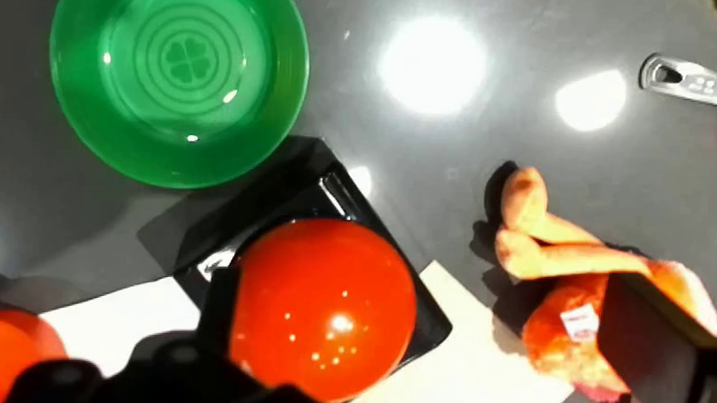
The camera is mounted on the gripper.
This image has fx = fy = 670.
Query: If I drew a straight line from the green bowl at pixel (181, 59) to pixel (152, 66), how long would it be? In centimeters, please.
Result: 1.6
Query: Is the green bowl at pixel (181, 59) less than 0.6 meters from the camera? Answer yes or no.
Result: Yes.
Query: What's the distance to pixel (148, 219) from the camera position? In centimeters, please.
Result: 37.1
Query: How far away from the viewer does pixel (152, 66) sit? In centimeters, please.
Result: 34.7
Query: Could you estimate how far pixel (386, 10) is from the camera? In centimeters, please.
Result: 36.3
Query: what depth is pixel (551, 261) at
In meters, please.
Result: 0.376
